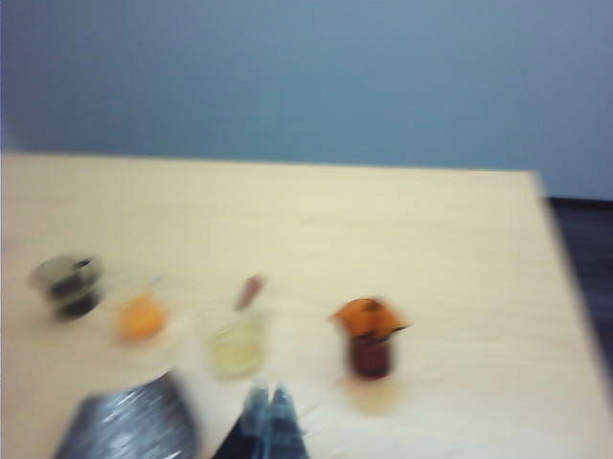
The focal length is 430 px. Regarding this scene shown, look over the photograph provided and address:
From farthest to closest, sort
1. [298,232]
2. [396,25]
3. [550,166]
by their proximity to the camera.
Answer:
[550,166] → [396,25] → [298,232]

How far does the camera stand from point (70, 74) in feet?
6.66

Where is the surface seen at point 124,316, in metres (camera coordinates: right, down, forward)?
(-0.211, 0.100, 0.492)

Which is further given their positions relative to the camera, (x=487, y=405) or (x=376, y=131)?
(x=376, y=131)

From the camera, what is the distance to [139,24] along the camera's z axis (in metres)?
1.78

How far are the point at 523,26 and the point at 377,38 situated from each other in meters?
0.49

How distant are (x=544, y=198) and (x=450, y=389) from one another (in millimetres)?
1698

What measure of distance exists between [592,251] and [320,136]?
45.26 inches

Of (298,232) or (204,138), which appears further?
(204,138)

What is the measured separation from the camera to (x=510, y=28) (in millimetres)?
1499

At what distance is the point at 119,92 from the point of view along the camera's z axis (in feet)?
6.61

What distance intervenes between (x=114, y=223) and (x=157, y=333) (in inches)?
11.42

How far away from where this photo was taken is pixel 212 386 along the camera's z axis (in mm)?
444

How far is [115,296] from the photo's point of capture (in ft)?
1.87

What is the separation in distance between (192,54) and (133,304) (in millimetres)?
1524

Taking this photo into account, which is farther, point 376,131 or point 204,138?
point 204,138

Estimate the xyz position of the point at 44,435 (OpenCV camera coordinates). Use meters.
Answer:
(-0.255, 0.198, 0.414)

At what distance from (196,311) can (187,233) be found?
0.18 metres

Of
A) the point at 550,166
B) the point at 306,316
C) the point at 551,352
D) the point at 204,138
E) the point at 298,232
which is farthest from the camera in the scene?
the point at 204,138

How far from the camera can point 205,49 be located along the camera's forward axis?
1737 mm

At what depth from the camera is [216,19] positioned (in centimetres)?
164.2

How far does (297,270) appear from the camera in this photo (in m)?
0.58

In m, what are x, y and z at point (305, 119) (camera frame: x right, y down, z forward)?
(-0.029, -0.455, 1.815)
